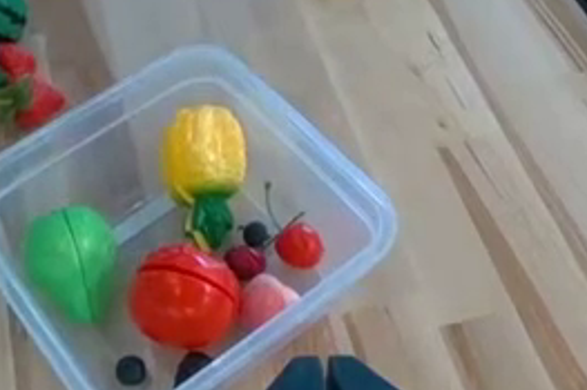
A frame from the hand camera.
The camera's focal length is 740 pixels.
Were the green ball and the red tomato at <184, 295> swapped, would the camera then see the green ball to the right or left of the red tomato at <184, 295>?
right
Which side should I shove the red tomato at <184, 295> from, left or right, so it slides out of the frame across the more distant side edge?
left
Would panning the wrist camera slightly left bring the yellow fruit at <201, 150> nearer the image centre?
yes
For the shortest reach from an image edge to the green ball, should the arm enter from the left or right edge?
left
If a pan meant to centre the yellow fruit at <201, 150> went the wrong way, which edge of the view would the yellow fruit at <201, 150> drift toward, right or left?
left
